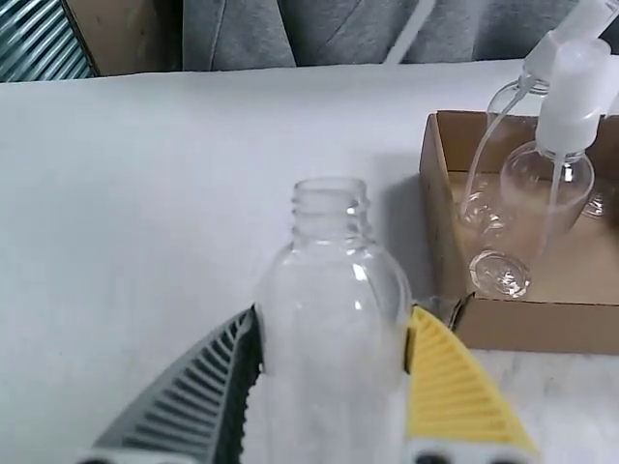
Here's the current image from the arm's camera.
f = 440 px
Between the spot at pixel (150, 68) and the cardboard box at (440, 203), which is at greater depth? the spot at pixel (150, 68)
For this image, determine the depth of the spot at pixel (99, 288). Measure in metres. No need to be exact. 0.27 metres
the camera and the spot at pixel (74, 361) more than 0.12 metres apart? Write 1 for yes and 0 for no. 1
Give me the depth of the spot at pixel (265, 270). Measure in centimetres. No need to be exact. 28 centimetres
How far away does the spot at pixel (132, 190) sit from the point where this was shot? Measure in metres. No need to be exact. 0.33 metres
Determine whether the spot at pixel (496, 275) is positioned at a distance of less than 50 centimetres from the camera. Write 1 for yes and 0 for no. 1
